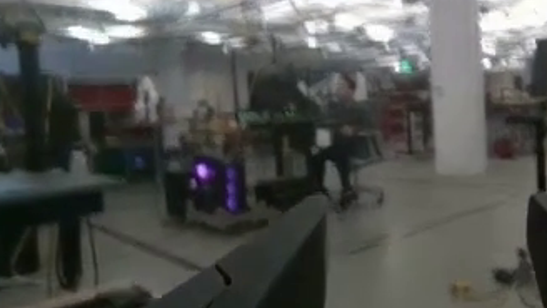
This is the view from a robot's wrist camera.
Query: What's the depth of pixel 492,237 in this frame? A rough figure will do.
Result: 151 inches
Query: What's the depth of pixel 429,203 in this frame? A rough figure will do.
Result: 196 inches
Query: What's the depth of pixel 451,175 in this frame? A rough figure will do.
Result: 233 inches
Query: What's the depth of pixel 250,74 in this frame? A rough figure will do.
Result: 216 inches
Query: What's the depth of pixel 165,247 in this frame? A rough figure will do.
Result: 175 inches
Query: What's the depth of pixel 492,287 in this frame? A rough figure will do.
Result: 116 inches
